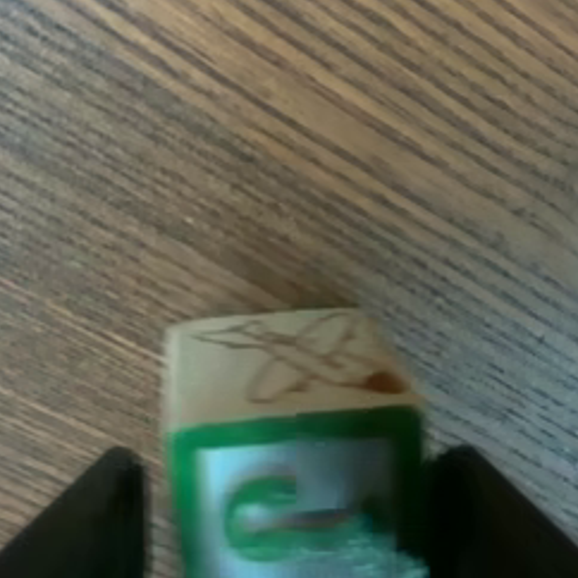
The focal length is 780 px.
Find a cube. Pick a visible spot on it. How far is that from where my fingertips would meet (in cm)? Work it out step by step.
Where the fingertips would meet: at (290, 489), depth ≈ 9.5 cm
Cube: at (292, 407), depth ≈ 8.9 cm
Forward = object depth - fingertip depth = 8.9 - 9.5 = -0.6 cm
Right of the fingertips ≈ 0.0 cm
Down from the fingertips ≈ -1.2 cm
Total distance = sqrt(forward^2 + right^2 + down^2) = sqrt((-0.6)^2 + 0.0^2 + (-1.2)^2) = 1.3 cm
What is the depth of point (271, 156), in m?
0.110
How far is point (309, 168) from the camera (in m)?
0.111
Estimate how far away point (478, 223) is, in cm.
11.7
